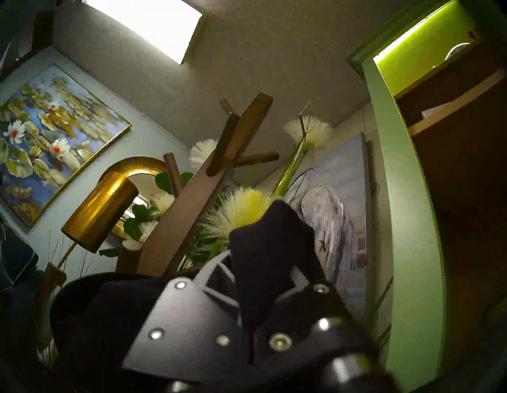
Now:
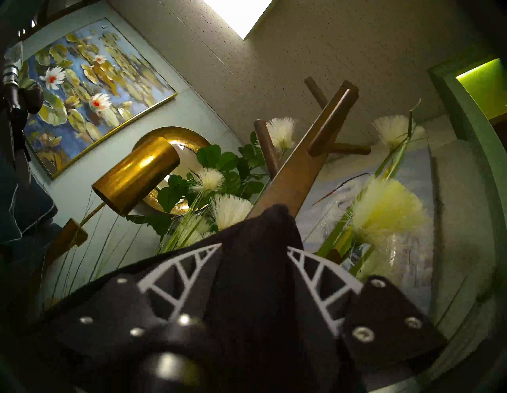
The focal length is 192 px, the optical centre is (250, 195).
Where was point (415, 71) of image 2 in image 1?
[343, 60]
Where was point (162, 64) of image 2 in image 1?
[113, 98]
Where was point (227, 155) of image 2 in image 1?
[184, 176]
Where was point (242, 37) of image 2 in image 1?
[178, 62]
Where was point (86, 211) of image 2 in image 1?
[61, 253]
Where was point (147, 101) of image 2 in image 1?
[103, 138]
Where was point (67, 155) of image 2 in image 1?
[38, 203]
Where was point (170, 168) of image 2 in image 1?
[129, 199]
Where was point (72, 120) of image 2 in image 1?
[37, 169]
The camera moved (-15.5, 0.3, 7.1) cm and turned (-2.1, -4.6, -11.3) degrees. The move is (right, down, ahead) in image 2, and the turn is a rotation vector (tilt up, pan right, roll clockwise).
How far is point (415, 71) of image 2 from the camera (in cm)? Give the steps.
Match in image 1: (343, 60)
Lens distortion: too large to triangulate
Estimated depth ≈ 82.8 cm
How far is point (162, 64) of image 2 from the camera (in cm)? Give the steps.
Match in image 1: (113, 98)
Lens distortion: too large to triangulate
Estimated depth ≈ 162.5 cm
